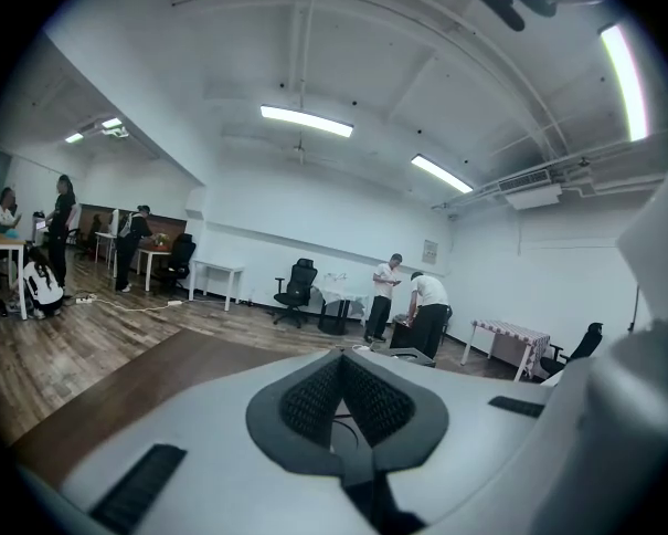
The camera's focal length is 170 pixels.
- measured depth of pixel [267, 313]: 11 ft.
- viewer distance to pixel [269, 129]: 9 ft.
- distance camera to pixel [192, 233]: 10 ft.
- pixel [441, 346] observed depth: 10 ft.
